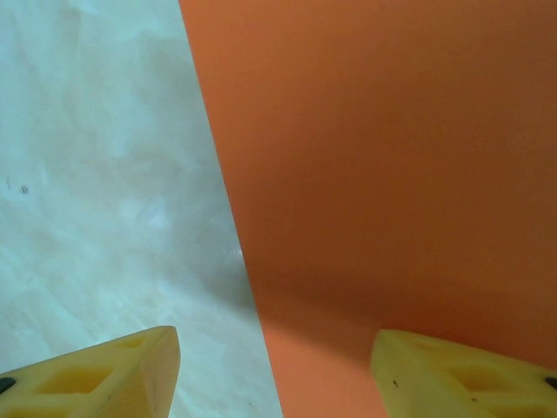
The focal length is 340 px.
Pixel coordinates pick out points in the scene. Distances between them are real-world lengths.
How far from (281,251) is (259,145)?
29 millimetres

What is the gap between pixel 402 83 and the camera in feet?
0.23

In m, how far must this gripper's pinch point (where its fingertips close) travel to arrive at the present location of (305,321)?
0.009

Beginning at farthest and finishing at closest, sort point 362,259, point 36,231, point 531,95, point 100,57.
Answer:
point 36,231, point 100,57, point 362,259, point 531,95

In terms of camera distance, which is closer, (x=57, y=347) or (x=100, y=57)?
(x=100, y=57)

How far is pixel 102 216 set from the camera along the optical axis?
0.12 metres

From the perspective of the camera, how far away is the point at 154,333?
83 mm

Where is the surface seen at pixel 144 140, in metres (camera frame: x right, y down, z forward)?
(-0.041, -0.022, 0.106)

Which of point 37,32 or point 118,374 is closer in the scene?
point 118,374

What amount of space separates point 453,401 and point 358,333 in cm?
3.5

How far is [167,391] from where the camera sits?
8.5 centimetres

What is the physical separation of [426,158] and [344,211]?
0.02m

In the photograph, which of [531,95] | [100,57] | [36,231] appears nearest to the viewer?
[531,95]

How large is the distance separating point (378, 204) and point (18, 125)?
0.14m

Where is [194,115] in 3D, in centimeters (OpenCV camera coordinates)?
(-2.4, -2.7, 9.6)

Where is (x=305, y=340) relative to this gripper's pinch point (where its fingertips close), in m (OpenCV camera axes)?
(0.007, 0.001, 0.005)

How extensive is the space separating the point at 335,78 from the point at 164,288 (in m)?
0.09

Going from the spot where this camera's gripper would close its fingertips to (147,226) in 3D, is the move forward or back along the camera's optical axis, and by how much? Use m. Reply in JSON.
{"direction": "forward", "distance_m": 0.022}

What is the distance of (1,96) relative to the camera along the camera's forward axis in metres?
0.13

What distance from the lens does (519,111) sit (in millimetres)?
63

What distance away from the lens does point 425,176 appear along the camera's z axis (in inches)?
2.84

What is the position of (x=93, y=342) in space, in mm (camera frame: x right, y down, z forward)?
(-80, 56, 147)

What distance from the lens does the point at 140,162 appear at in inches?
4.28

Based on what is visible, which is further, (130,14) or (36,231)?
(36,231)

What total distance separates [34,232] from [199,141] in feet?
0.32

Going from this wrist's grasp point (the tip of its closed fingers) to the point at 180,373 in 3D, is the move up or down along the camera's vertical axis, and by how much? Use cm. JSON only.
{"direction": "down", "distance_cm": 2.5}

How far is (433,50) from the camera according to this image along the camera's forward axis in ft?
0.22
